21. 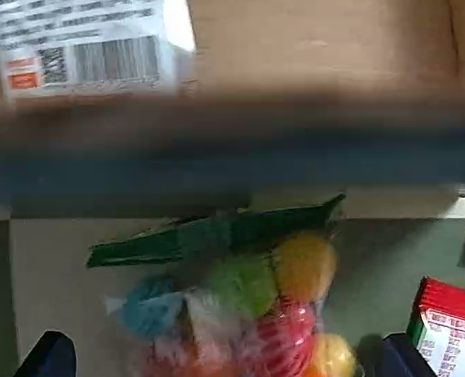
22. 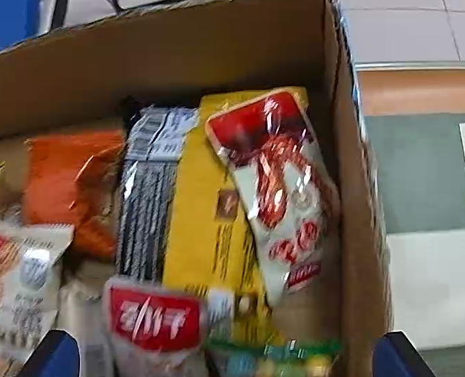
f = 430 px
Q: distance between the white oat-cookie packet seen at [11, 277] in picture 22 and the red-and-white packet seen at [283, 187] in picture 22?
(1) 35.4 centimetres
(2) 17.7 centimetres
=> 2
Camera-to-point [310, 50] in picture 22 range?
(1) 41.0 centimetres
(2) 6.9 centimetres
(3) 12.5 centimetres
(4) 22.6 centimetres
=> 4
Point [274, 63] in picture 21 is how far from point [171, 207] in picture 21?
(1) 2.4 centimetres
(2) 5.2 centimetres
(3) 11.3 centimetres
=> 2
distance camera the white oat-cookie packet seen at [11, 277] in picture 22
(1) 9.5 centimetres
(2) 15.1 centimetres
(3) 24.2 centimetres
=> 3
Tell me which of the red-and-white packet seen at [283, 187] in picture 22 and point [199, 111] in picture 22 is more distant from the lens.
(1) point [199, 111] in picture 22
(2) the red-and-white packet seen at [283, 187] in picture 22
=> 1
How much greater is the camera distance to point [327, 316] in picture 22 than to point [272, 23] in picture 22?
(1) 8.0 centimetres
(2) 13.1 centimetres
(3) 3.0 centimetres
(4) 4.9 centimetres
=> 4
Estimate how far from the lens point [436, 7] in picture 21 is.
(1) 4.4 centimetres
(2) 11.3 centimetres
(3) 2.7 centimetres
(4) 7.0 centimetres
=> 2
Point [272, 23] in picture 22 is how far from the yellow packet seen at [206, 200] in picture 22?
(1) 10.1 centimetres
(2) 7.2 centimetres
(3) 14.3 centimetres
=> 1
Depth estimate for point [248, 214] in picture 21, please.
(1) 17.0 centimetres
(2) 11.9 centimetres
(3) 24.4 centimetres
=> 2
